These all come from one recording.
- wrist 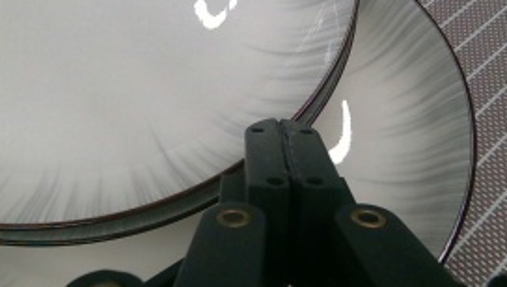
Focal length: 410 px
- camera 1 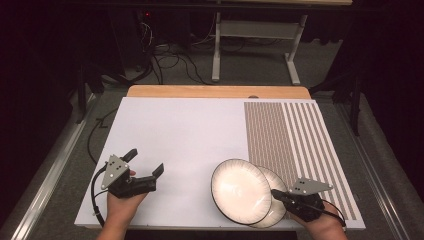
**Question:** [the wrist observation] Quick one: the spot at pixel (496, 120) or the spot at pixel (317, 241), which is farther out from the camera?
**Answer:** the spot at pixel (496, 120)

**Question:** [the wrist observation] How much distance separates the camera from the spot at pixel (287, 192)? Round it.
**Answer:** 0.08 m

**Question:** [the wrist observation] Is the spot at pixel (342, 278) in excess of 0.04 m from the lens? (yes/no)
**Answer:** yes

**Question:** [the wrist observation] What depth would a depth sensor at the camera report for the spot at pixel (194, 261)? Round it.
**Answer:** 0.06 m

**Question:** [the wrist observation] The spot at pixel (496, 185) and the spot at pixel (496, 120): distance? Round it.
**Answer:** 0.03 m

